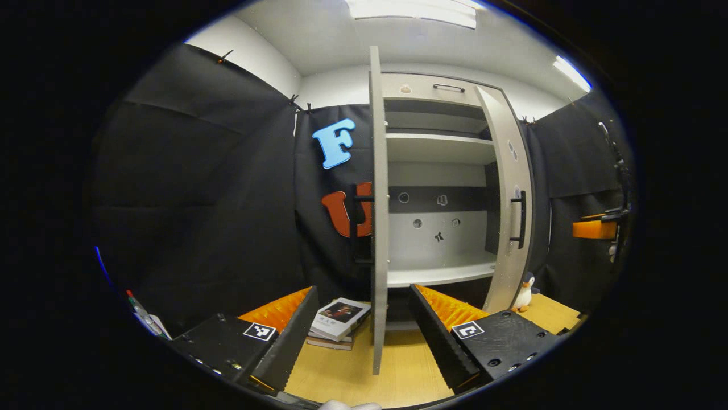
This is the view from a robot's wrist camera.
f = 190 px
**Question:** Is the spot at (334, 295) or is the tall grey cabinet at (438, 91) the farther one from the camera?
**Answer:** spot at (334, 295)

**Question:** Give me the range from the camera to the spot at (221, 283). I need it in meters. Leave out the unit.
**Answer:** 0.484

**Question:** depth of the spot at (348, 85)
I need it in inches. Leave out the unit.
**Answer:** 48.1

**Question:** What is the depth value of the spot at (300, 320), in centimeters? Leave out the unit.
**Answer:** 9.3

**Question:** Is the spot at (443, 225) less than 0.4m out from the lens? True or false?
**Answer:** false

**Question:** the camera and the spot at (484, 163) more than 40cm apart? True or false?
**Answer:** true

